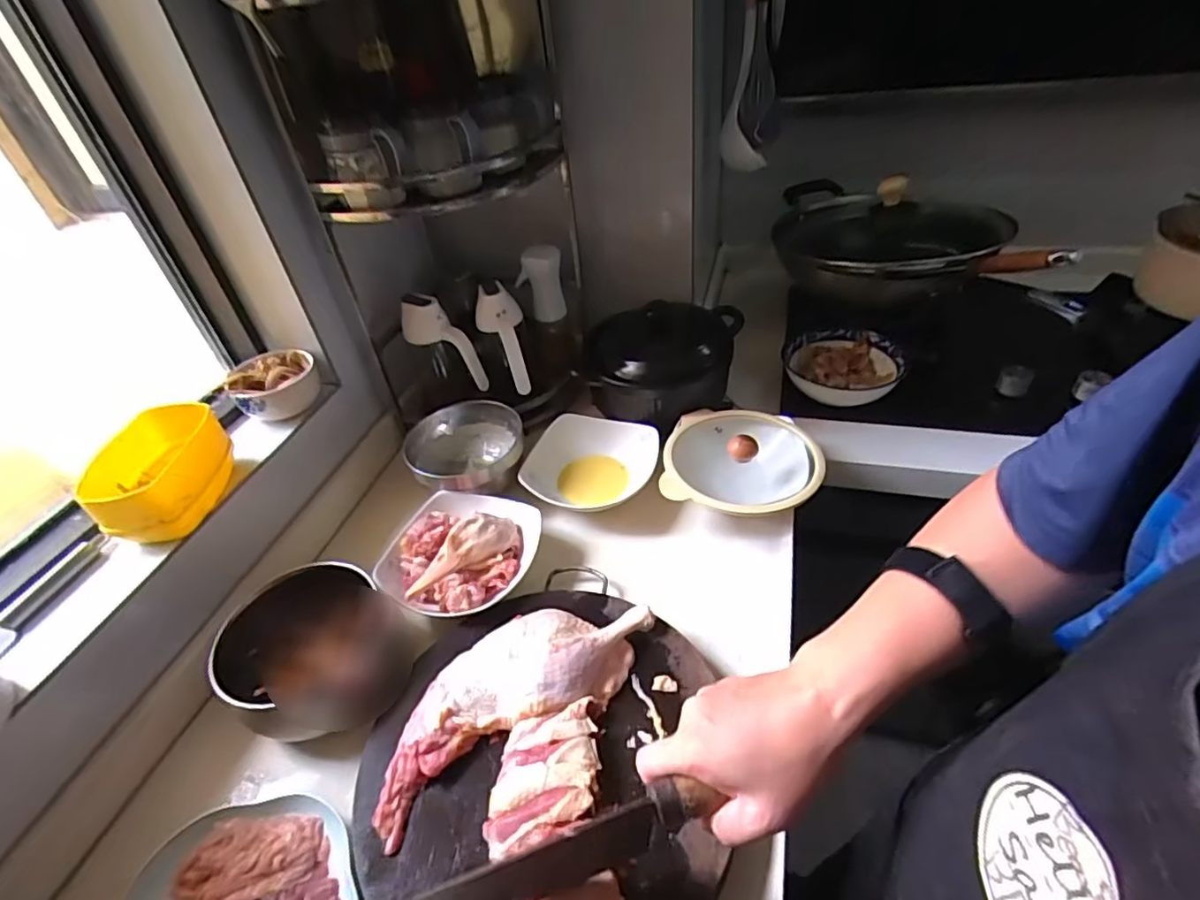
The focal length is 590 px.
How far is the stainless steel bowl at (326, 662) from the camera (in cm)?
59.5
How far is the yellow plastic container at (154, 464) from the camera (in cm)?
60.6
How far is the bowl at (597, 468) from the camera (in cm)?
78.8
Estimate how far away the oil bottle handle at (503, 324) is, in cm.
82.4
